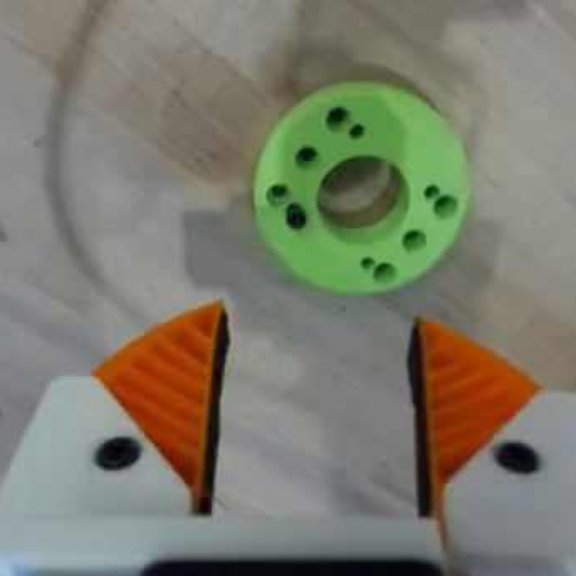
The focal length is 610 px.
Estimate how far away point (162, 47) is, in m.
0.24
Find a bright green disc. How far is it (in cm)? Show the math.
Location: (361, 118)
Edges: (285, 263), (436, 112)
Size in pixels = √((436 − 285)² + (263 − 112)²) = 214 px
True size ≈ 8.6 cm
Depth = focal length × true size ÷ size in pixels = 610 × 8.6 ÷ 214 = 24.5 cm
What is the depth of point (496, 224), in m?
0.28
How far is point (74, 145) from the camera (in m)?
0.26
